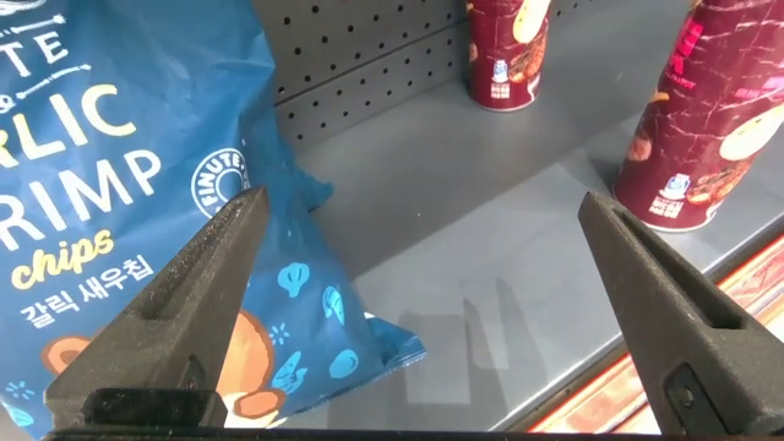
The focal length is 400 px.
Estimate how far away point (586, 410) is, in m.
0.235
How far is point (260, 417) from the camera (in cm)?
19.7
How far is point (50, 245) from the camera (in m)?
0.142
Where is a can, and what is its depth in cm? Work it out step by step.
Pixel: (507, 48)
Edges: (469, 55), (543, 55)
Span in the image = 543 - 469 = 74 px
True span ≈ 6.4 cm
Depth = focal length * true span / span in the image = 400 * 6.4 / 74 = 34.6 cm
